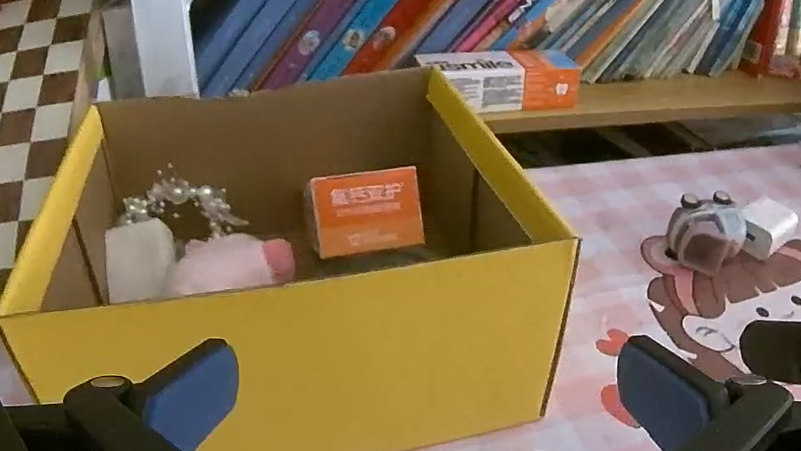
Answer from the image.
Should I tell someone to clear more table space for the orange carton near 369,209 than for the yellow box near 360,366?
no

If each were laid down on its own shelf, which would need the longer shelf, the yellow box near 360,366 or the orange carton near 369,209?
the yellow box

